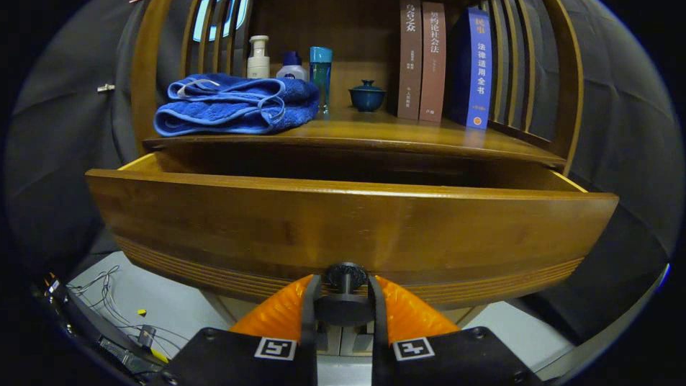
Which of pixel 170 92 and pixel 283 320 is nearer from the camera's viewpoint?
pixel 283 320

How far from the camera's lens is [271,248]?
0.151 metres

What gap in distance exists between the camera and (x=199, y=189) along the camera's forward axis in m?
0.131

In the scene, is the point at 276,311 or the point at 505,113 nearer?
the point at 276,311

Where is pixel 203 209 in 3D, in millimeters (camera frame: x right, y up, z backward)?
(-94, -14, -139)

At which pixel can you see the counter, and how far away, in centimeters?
[386, 132], 23.9 centimeters

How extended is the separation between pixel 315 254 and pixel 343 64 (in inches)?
19.58

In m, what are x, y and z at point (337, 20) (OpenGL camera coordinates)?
(-0.016, 0.460, -0.406)

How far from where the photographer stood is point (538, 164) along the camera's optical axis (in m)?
0.214

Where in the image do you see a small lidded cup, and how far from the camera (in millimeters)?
(367, 96), 393 millimeters

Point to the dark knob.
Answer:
(345, 275)

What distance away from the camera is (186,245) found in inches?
6.15

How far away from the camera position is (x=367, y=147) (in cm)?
20.8

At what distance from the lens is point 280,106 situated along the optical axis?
0.219 meters

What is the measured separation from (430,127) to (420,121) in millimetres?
60

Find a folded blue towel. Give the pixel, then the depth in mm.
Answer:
[235, 106], 211 mm

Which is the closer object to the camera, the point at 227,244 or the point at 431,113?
the point at 227,244

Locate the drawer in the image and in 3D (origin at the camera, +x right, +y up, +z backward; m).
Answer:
[349, 234], at (0.004, -0.029, -0.142)

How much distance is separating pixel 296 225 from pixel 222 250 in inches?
2.71

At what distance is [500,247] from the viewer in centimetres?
14.1

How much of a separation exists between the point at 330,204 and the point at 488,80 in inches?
14.53

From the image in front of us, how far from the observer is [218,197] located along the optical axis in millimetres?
133
